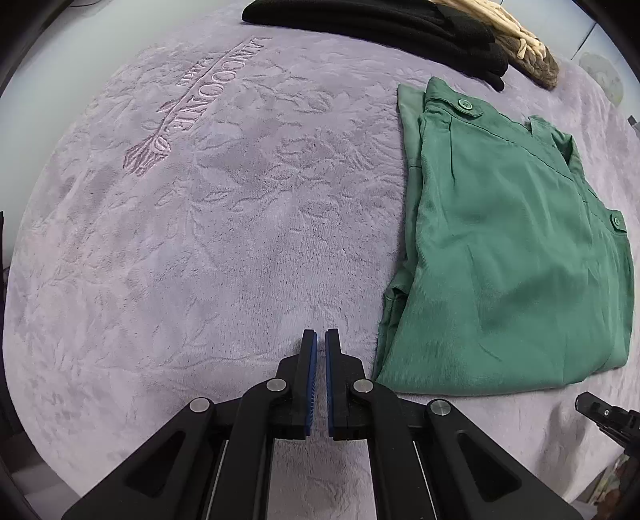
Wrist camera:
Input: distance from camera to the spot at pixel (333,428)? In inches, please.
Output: 2.4 in.
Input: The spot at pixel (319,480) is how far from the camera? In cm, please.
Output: 10.8 cm.
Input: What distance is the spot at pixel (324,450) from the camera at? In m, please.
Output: 0.114 m.
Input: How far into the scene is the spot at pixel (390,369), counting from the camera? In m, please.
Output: 0.125 m.
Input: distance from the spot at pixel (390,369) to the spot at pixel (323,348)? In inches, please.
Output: 1.6 in.
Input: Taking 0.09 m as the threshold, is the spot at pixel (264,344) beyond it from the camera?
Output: Yes.
